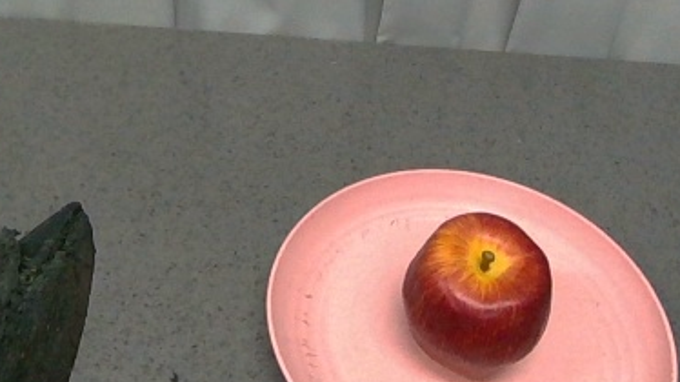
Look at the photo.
Question: Grasp planning: width of the apple, in inches? Leave out the unit.
Answer: 2.9

Question: What's the z-distance of the apple from the camera, in inches? Leave out the unit.
Answer: 14.6

